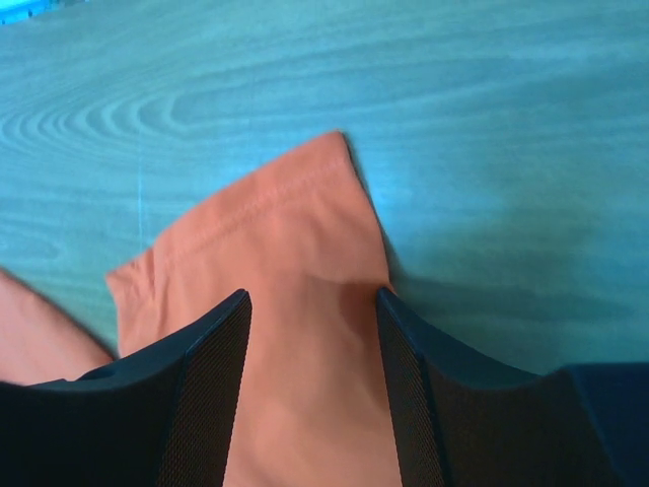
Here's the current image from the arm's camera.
Q1. Are the camera and the surface at (573, 282) separated by more than 0.2 meters? Format: JSON
A1. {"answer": false}

Q2. How far is the surface at (312, 214) from me, looking through this camera (m)? Format: JSON
A2. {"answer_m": 0.162}

Q3. depth check: the sleeve at pixel (294, 304) vs the surface at (606, 466), which is farther
Format: JSON
A3. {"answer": "sleeve at pixel (294, 304)"}

